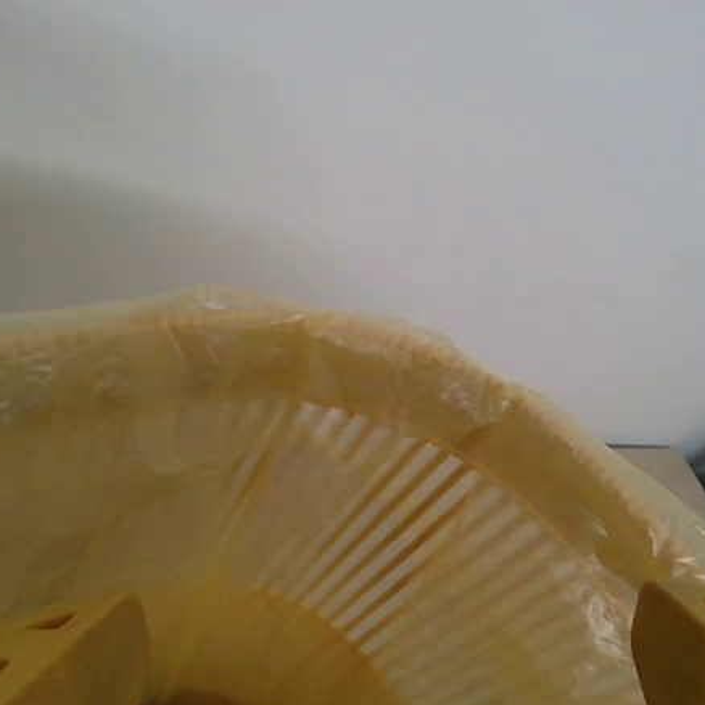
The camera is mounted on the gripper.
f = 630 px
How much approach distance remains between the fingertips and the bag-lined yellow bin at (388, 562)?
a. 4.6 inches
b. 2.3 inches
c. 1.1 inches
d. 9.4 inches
b.
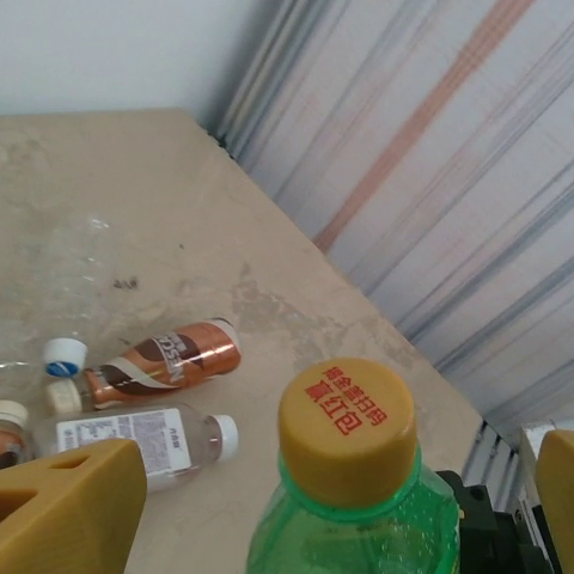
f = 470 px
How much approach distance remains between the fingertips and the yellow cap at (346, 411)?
0.3 inches
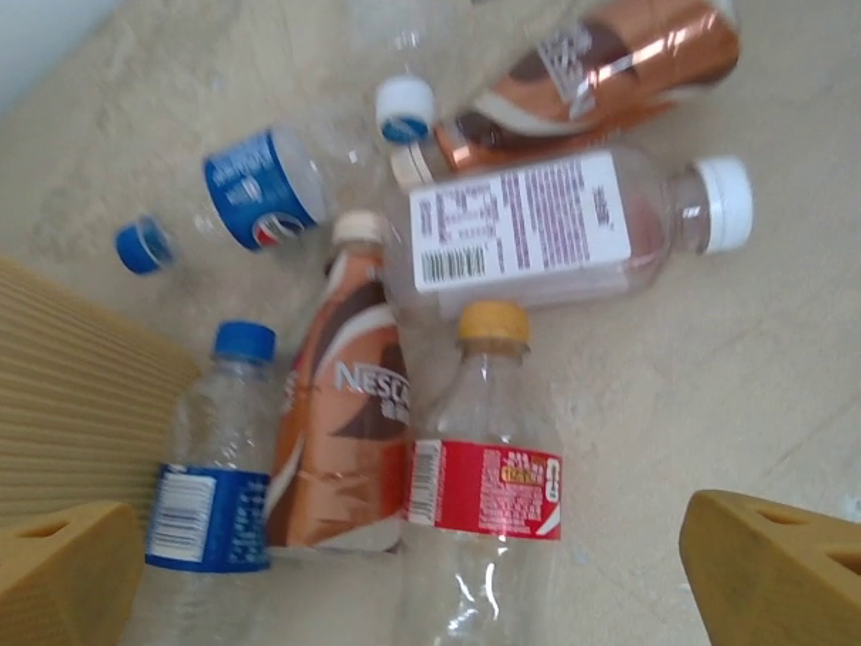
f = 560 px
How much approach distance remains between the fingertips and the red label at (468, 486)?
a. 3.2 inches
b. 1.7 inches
a.
